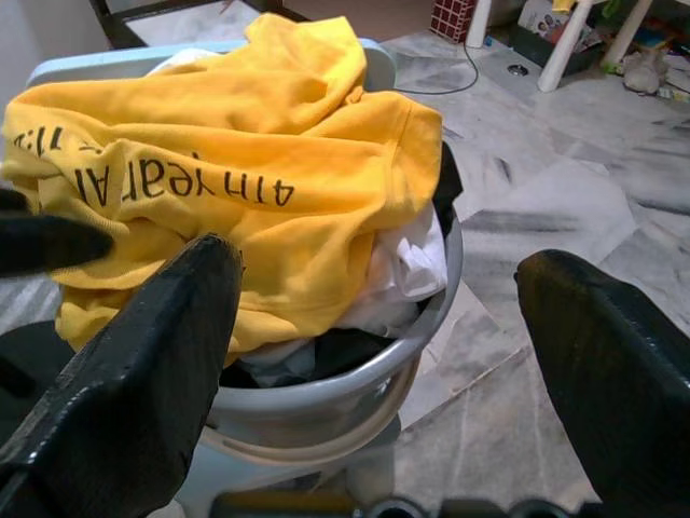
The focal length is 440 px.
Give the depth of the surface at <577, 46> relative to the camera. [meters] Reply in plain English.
The range from the camera to the surface at <577, 46> is 1.481 m.

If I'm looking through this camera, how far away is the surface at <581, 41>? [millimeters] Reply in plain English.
The depth of the surface at <581, 41> is 1476 mm.

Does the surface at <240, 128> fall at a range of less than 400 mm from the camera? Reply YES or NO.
YES.

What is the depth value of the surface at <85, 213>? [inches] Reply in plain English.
The distance between the lens and the surface at <85, 213> is 10.6 in.

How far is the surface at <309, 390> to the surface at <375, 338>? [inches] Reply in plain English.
The segment joining the surface at <309, 390> and the surface at <375, 338> has a length of 2.3 in.

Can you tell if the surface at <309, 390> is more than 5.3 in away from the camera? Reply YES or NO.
YES.

